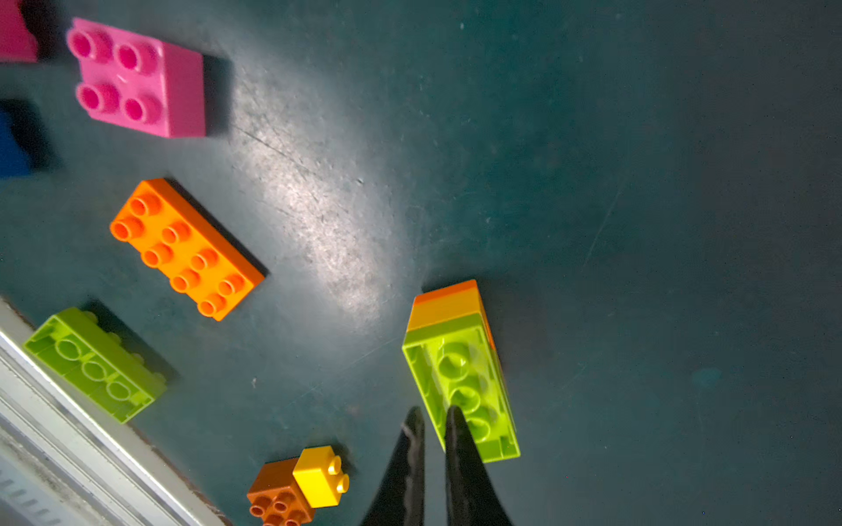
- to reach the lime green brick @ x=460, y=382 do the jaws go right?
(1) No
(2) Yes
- (2)
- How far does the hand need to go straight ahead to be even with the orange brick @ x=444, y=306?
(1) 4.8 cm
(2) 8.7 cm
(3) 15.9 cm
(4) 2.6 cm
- (1)
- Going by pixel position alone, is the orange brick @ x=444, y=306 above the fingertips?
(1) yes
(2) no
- (1)
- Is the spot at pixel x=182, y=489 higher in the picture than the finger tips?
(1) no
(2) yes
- (1)
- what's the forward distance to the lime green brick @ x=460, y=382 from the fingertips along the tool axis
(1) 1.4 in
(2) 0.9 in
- (2)
